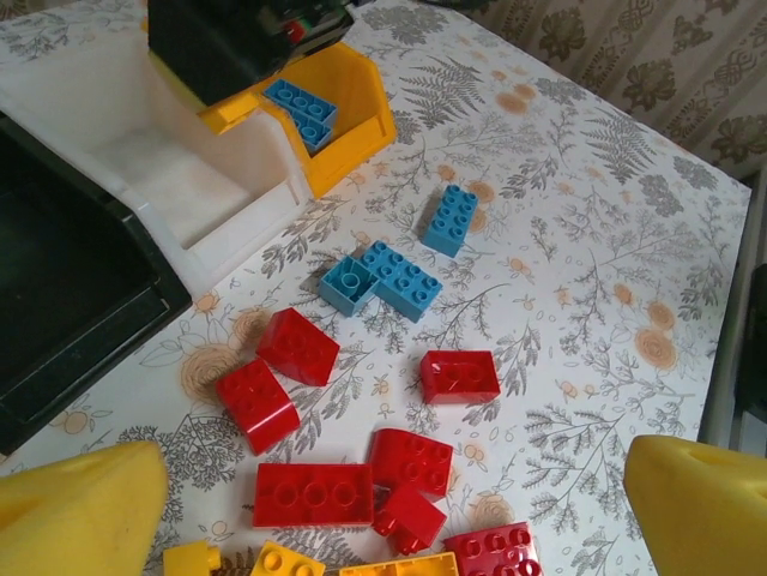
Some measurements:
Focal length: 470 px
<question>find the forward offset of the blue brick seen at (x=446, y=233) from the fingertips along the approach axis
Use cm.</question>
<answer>around 30.3 cm</answer>
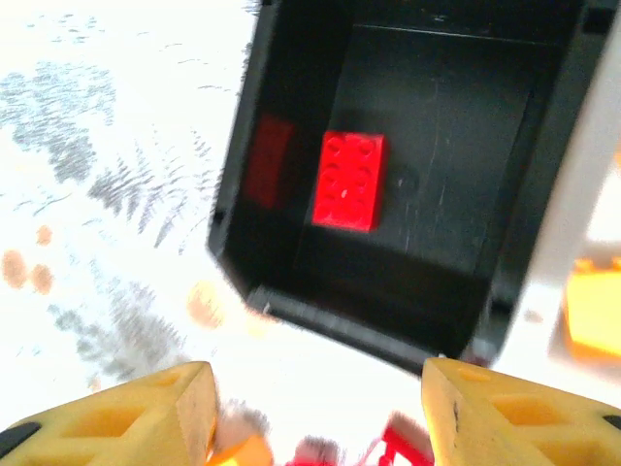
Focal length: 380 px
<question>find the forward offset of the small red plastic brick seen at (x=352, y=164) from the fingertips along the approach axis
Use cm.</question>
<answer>around 12.2 cm</answer>
